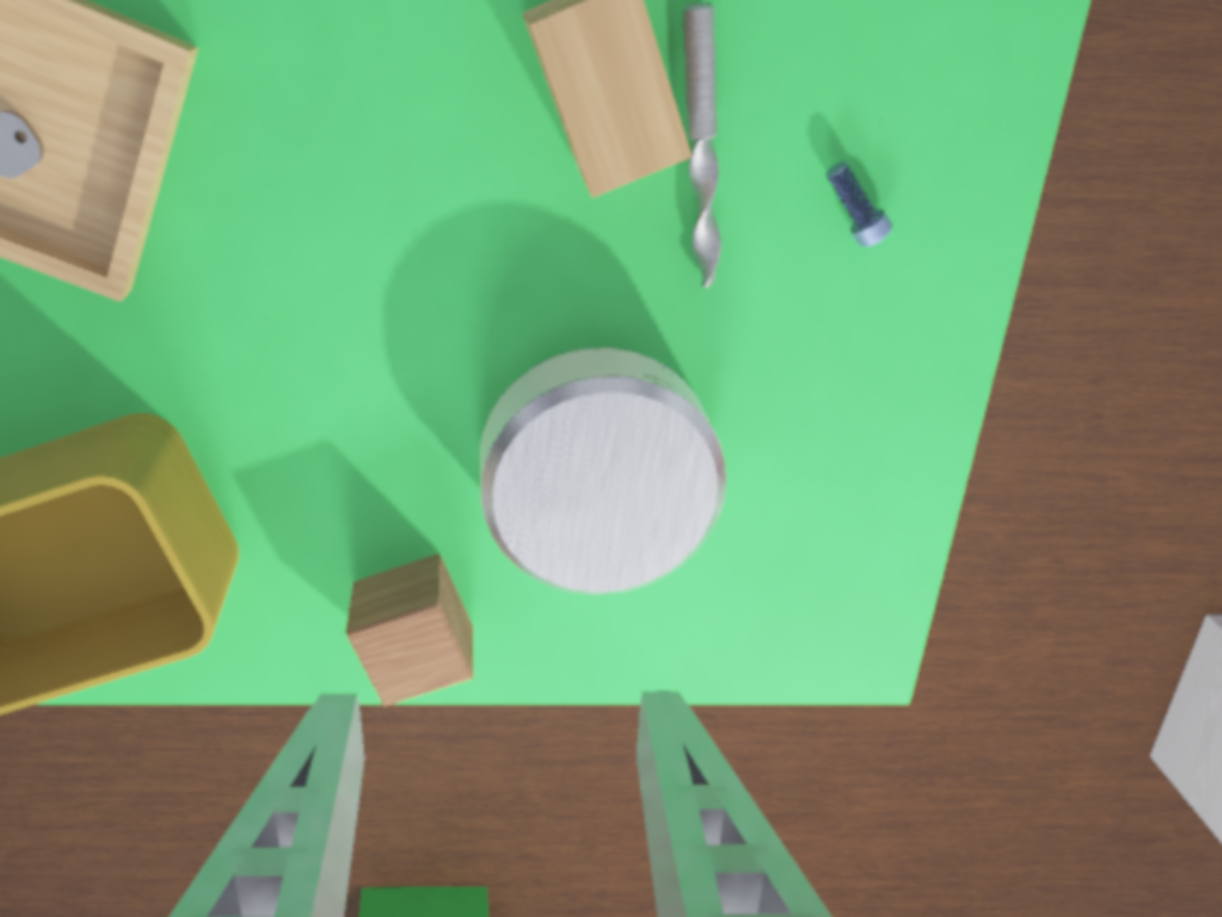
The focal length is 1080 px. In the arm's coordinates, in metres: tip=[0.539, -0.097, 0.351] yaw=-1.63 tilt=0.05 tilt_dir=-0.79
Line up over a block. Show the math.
Block: at (608, 83)
Going straight down, the gripper lands at: (474, 218)
Error right in the picture ≈ 0.038 m
Error up in the picture ≈ 0.047 m
Picture right, in the arm's axes = (cos(yaw), sin(yaw)) = (cos(-1.63), sin(-1.63)) = (-0.059, -0.998)
Picture up, in the arm's axes = (-sin(yaw), cos(yaw)) = (0.998, -0.059)
Move = error right · picture right + error up · picture up = 0.038 · (-0.059, -0.998) + 0.047 · (0.998, -0.059) = (0.045, -0.041) m
New position = tip + move = (0.539, -0.097) + (0.045, -0.041) = (0.584, -0.138) m
Length of the move = √(0.045² + (-0.041)²) = 0.061 m
Already lined up (within 0.02 m)? 0.061 ≥ 0.02, so no
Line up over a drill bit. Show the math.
Drill bit: at (701, 130)
Going straight down, the gripper lands at: (474, 218)
Error right in the picture ≈ 0.072 m
Error up in the picture ≈ 0.028 m
Picture right, in the arm's axes = (cos(yaw), sin(yaw)) = (cos(-1.63), sin(-1.63)) = (-0.059, -0.998)
Picture up, in the arm's axes = (-sin(yaw), cos(yaw)) = (0.998, -0.059)
Move = error right · picture right + error up · picture up = 0.072 · (-0.059, -0.998) + 0.028 · (0.998, -0.059) = (0.024, -0.074) m
New position = tip + move = (0.539, -0.097) + (0.024, -0.074) = (0.563, -0.171) m
Length of the move = √(0.024² + (-0.074)²) = 0.078 m
Already lined up (within 0.02 m)? 0.078 ≥ 0.02, so no
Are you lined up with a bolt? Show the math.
Bolt: at (859, 206)
Going straight down, the gripper lands at: (474, 218)
Error right in the picture ≈ 0.125 m
Error up in the picture ≈ 0.004 m
Picture right, in the arm's axes = (cos(yaw), sin(yaw)) = (cos(-1.63), sin(-1.63)) = (-0.059, -0.998)
Picture up, in the arm's axes = (-sin(yaw), cos(yaw)) = (0.998, -0.059)
Move = error right · picture right + error up · picture up = 0.125 · (-0.059, -0.998) + 0.004 · (0.998, -0.059) = (-0.003, -0.125) m
New position = tip + move = (0.539, -0.097) + (-0.003, -0.125) = (0.536, -0.222) m
Length of the move = √((-0.003)² + (-0.125)²) = 0.125 m
Lined up (within 0.02 m)? 0.125 ≥ 0.02, so no
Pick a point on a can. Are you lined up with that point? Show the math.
Can: at (600, 472)
Going straight down, the gripper lands at: (474, 218)
Error right in the picture ≈ 0.041 m
Error up in the picture ≈ -0.078 m
Picture right, in the arm's axes = (cos(yaw), sin(yaw)) = (cos(-1.63), sin(-1.63)) = (-0.059, -0.998)
Picture up, in the arm's axes = (-sin(yaw), cos(yaw)) = (0.998, -0.059)
Move = error right · picture right + error up · picture up = 0.041 · (-0.059, -0.998) + (-0.078) · (0.998, -0.059) = (-0.080, -0.036) m
New position = tip + move = (0.539, -0.097) + (-0.080, -0.036) = (0.459, -0.133) m
Length of the move = √((-0.080)² + (-0.036)²) = 0.088 m
Lined up (within 0.02 m)? 0.088 ≥ 0.02, so no
